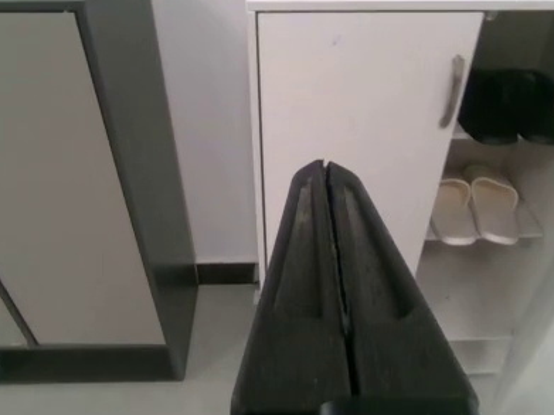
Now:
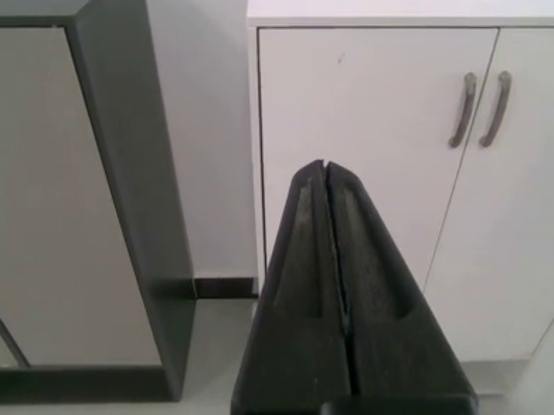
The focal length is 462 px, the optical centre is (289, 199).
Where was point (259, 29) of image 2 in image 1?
[258, 13]
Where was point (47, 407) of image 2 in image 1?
[55, 387]
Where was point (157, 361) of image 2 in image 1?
[162, 341]
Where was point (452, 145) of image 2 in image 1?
[442, 125]
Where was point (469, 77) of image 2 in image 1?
[457, 59]
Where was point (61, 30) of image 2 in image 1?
[72, 15]
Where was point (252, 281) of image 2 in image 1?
[254, 266]
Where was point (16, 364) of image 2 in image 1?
[25, 343]
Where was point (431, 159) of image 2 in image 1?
[421, 141]
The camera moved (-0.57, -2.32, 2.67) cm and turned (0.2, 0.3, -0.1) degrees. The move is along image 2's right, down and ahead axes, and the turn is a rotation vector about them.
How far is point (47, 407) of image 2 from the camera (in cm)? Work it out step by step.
Same point in image 1: (55, 387)
Lens distortion: small
Corrected for the turn = (55, 387) rotated by (-0.2, -0.3, 0.1) degrees = (51, 389)
Parallax in y = 389 - 407 = -18 px
Pixels from centre = 389 - 199 = 190 px
Depth = (focal length * move down - pixels from centre * move ahead) / parallax = (462 * (-2.32) - 190 * 2.67) / (-18) = (-1071.84 - 507.3) / (-18) = -1579.14 / (-18) = 87.7 cm
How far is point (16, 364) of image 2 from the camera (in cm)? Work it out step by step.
Same point in image 1: (25, 343)
Lens distortion: small
Corrected for the turn = (25, 343) rotated by (-0.2, -0.3, 0.1) degrees = (21, 345)
Parallax in y = 345 - 364 = -19 px
Pixels from centre = 345 - 199 = 146 px
Depth = (focal length * move down - pixels from centre * move ahead) / parallax = (462 * (-2.32) - 146 * 2.67) / (-19) = (-1071.84 - 389.82) / (-19) = -1461.66 / (-19) = 76.9 cm
